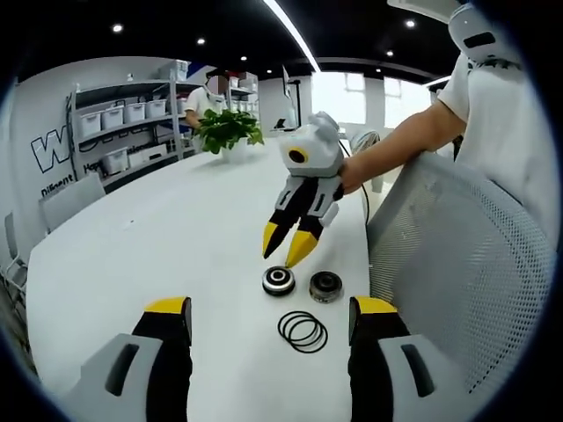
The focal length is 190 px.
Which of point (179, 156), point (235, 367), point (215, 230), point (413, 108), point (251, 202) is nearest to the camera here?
point (235, 367)

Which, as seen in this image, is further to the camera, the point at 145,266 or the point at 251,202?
the point at 251,202

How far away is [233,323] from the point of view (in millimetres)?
194

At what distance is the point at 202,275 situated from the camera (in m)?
0.265

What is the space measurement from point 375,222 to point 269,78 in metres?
5.960

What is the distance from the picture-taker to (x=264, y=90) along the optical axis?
4.802 m

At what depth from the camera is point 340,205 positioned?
0.446 metres

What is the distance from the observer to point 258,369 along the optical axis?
0.464 feet

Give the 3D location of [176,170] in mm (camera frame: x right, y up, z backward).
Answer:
(-618, 272, -983)

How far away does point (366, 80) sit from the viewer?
12.413 feet

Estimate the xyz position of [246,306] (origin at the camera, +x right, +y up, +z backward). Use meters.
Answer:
(-0.041, -0.116, -0.216)

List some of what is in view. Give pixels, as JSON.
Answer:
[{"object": "rings", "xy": [303, 331]}]

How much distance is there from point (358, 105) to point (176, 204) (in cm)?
541.0

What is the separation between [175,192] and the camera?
620 mm

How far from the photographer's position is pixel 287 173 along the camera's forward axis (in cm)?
70.0

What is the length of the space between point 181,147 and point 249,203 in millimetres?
2499

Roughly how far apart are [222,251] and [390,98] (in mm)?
5719

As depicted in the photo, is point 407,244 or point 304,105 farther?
point 304,105
